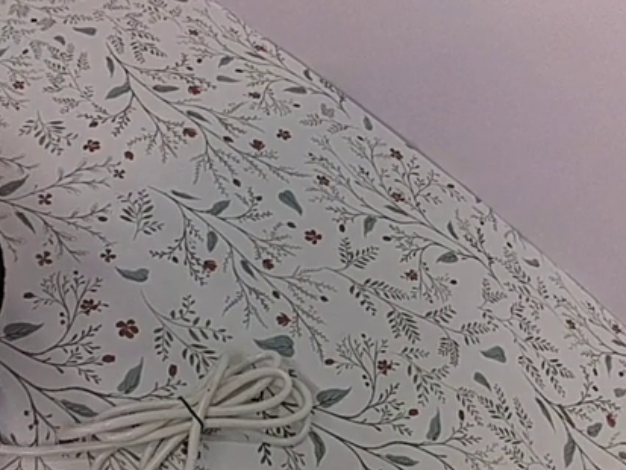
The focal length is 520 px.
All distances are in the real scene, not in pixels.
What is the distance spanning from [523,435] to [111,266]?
401 millimetres

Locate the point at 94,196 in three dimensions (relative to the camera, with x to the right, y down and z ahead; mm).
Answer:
(-196, -35, 437)

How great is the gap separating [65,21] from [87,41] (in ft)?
0.180

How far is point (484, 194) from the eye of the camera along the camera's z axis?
0.629 metres

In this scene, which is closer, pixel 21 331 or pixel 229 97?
pixel 21 331

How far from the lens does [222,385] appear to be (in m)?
0.375

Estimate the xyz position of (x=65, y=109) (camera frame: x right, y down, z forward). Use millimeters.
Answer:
(-257, -130, 485)

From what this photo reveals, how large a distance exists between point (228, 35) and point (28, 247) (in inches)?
16.36

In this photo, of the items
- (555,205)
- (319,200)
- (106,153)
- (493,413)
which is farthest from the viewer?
(555,205)

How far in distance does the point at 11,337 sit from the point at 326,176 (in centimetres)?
35.5

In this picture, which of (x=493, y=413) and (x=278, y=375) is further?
(x=493, y=413)

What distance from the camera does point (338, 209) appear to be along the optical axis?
53.3 centimetres

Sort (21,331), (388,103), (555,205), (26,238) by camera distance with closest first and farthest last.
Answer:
1. (21,331)
2. (26,238)
3. (555,205)
4. (388,103)

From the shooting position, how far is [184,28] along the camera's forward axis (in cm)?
64.3

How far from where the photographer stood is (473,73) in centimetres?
55.4

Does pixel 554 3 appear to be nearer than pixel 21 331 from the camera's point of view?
No

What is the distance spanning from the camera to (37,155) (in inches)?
17.32

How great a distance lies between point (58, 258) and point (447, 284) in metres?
0.375

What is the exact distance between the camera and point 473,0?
50.8 centimetres

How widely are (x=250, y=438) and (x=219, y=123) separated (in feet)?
1.107

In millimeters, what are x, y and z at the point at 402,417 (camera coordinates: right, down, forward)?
(73, 153, 408)

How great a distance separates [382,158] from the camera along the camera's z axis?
0.611m

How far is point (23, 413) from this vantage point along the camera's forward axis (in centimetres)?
30.7
